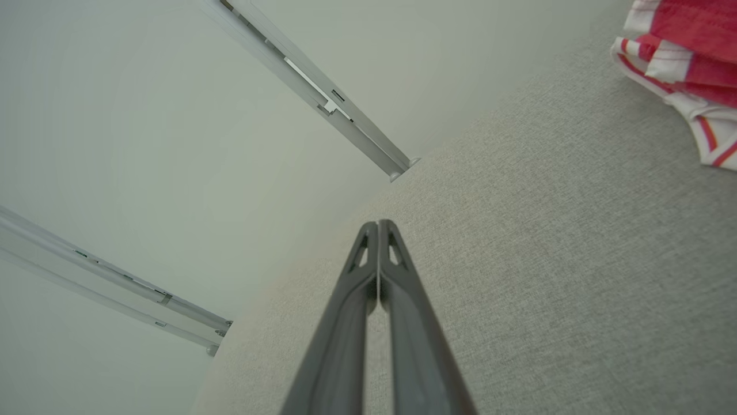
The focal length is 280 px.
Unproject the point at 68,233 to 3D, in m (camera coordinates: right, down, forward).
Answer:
(-1.064, 0.100, 0.960)

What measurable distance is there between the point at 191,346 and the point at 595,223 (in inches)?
53.01

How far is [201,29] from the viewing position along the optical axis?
1.951 feet

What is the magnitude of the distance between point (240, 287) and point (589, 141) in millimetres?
1168

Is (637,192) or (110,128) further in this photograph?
(110,128)

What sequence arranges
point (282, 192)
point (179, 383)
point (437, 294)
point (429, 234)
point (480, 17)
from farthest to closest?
point (179, 383)
point (282, 192)
point (480, 17)
point (429, 234)
point (437, 294)

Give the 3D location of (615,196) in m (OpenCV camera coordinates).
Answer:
(0.153, -0.006, 0.172)

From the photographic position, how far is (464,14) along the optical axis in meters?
0.556

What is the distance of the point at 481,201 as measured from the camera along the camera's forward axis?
25.6 centimetres

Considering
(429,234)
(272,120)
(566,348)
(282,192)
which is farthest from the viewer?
(282,192)

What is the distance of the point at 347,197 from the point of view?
2.756 ft

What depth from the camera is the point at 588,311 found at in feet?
0.488

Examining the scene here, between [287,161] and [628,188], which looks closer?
[628,188]

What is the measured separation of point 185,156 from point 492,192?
81.7cm

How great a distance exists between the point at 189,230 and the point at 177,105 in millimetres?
429

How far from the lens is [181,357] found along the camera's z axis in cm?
103.8

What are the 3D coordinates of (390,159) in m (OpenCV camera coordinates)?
(0.059, -0.124, 0.759)

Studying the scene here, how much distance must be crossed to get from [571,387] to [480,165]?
203mm

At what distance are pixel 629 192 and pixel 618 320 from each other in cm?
7.9

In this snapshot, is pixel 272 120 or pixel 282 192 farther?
pixel 282 192

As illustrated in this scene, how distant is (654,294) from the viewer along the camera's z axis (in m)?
0.132

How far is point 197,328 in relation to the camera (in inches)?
44.80

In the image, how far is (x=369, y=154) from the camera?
2.479ft
